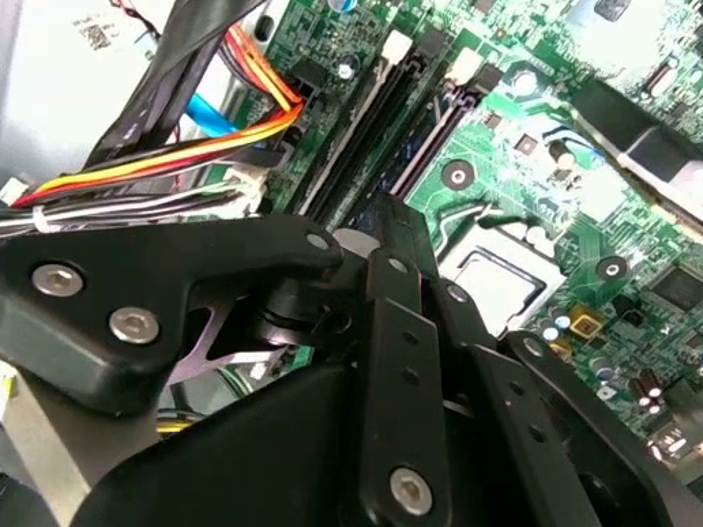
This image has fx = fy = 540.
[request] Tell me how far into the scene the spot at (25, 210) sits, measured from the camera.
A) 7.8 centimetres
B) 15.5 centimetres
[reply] B
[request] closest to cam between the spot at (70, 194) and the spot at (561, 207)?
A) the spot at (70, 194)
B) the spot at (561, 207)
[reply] A
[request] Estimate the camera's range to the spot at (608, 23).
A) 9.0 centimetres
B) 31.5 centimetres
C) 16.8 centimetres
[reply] C
